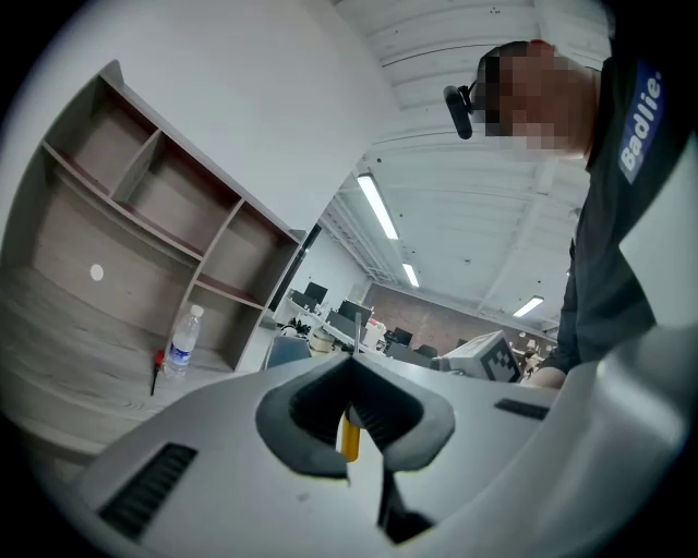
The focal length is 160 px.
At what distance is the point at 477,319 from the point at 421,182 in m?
3.90

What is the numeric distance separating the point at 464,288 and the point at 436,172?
9.822ft

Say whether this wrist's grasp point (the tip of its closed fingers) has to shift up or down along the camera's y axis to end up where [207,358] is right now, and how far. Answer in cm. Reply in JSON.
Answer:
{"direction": "down", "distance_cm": 23.2}

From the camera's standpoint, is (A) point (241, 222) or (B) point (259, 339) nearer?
(A) point (241, 222)

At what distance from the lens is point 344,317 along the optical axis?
2.64 meters

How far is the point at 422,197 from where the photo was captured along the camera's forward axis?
196.2 cm

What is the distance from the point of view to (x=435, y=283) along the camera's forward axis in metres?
4.03

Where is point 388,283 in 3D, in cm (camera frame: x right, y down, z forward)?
(122.9, 21.3, 490.4)

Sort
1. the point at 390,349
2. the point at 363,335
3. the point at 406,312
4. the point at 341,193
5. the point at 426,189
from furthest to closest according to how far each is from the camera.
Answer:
the point at 406,312 > the point at 341,193 > the point at 363,335 > the point at 390,349 > the point at 426,189

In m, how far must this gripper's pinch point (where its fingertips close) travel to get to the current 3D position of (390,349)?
2.24

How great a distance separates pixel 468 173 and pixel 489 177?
22.0 centimetres

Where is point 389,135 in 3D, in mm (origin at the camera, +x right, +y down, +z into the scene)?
(438, -1490, 1395)

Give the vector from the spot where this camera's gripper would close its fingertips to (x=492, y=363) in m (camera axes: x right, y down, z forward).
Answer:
(0.126, 0.027, 0.004)

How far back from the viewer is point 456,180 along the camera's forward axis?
148.2cm

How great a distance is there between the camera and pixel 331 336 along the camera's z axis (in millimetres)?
2951

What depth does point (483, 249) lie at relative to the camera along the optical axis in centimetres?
212.7

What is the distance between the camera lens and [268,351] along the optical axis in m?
0.74

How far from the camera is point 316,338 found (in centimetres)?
277.1

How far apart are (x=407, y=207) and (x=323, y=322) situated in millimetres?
2282

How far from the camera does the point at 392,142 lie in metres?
1.46

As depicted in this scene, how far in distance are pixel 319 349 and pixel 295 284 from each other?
1518 millimetres

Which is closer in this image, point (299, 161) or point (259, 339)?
point (299, 161)

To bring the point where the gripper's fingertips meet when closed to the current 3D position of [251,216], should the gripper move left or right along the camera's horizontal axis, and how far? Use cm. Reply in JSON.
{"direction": "left", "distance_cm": 35.1}

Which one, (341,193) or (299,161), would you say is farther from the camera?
(341,193)

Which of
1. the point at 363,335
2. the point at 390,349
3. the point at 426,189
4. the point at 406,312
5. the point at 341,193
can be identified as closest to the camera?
the point at 426,189

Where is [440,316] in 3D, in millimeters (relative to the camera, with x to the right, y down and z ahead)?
(2520, 1094, 4126)

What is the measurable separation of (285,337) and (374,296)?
4.54 metres
